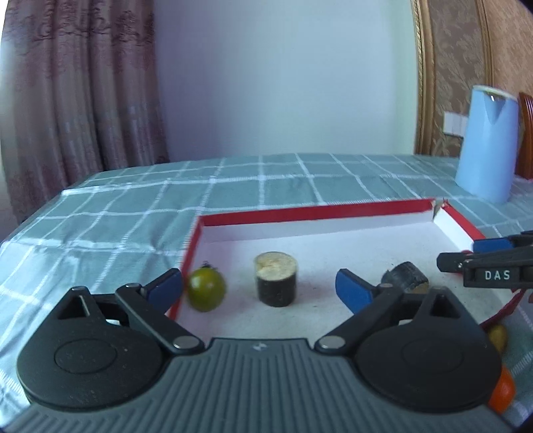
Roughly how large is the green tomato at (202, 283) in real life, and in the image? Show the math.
True span ≈ 3.5 cm
Endpoints: (195, 269), (215, 308)
Span in pixels = √((215 − 195)² + (308 − 269)²) = 44 px
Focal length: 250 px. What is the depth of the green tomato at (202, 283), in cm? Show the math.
Depth = focal length × true span ÷ span in pixels = 250 × 3.5 ÷ 44 = 19.9 cm
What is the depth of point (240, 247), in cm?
27.2
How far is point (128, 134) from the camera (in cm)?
104.0
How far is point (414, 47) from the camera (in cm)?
71.1
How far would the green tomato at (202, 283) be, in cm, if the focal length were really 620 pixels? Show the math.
Depth = focal length × true span ÷ span in pixels = 620 × 3.5 ÷ 44 = 49.3 cm
